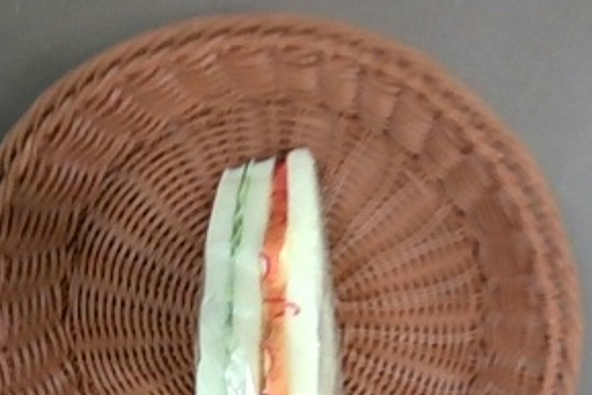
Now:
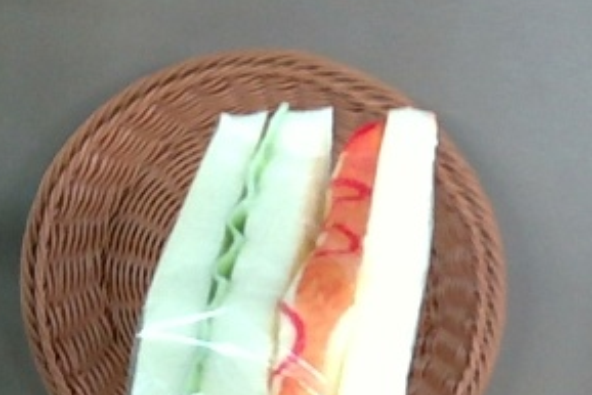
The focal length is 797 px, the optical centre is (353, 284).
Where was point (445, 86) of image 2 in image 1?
[565, 156]
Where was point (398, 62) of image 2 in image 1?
[521, 107]
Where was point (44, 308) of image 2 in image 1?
out of view
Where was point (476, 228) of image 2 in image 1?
[556, 343]
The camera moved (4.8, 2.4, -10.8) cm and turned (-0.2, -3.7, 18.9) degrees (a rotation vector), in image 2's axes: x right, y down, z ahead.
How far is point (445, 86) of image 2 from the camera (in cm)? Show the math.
Match in image 1: (565, 156)
Lens distortion: small
With the camera's turn undone = (565, 156) rotated by (0.2, 3.7, -18.9) degrees = (566, 79)
Disparity in x = 566 − 445 = 121 px
Pixels from centre = 566 − 353 = 213 px
Depth = (focal length × move right − pixels from centre × move ahead) ÷ disparity = (797 × 4.8 − 213 × (-10.8)) ÷ 121 = (3825.6 − (-2300.4)) ÷ 121 = 6126 ÷ 121 = 50.6 cm
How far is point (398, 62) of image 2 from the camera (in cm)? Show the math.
Match in image 1: (521, 107)
Lens distortion: small
With the camera's turn undone = (521, 107) rotated by (0.2, 3.7, -18.9) degrees = (506, 48)
Disparity in x = 506 − 398 = 108 px
Pixels from centre = 506 − 353 = 153 px
Depth = (focal length × move right − pixels from centre × move ahead) ÷ disparity = (797 × 4.8 − 153 × (-10.8)) ÷ 108 = (3825.6 − (-1652.4)) ÷ 108 = 5478 ÷ 108 = 50.7 cm
